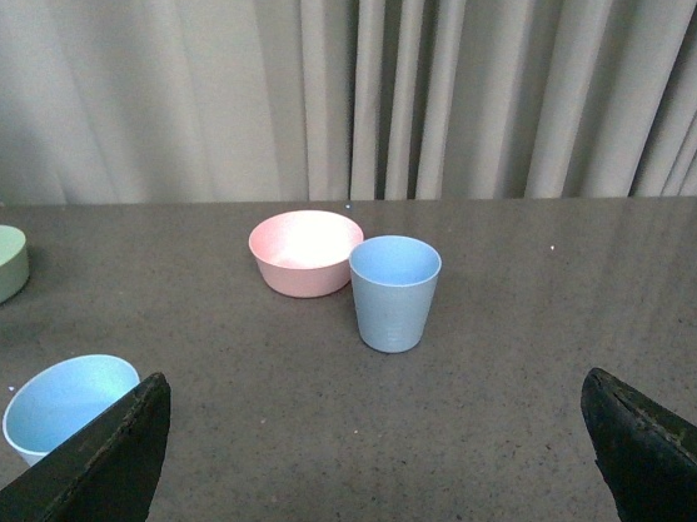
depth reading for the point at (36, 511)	0.061m
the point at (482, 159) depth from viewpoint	0.702m
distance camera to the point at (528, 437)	0.364m
